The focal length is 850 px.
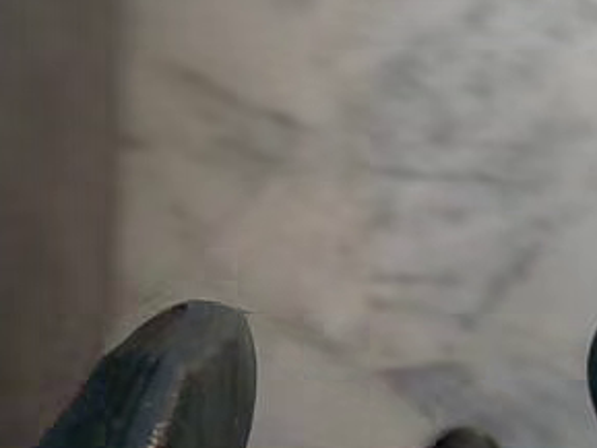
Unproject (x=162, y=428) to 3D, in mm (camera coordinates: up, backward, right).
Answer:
(-17, -70, -11)

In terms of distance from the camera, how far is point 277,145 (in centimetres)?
72.2

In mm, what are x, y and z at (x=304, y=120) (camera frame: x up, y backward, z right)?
(87, -725, 7)

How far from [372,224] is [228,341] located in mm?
596

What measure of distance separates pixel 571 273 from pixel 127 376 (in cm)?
63.0

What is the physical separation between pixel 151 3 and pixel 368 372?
42.3 cm

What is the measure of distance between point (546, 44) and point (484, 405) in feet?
1.012

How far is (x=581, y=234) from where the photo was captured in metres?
0.666

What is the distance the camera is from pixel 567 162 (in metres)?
0.680

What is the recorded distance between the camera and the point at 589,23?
27.77 inches

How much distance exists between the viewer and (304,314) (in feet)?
2.211

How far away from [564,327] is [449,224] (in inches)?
4.91

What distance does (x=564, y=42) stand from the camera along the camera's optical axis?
2.308 feet

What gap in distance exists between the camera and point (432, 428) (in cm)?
64.4

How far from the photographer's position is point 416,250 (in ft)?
2.220

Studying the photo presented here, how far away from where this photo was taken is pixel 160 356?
0.081 metres

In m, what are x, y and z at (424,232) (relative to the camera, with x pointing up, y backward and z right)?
(-0.007, -0.679, 0.103)

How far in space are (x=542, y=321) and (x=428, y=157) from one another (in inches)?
6.41
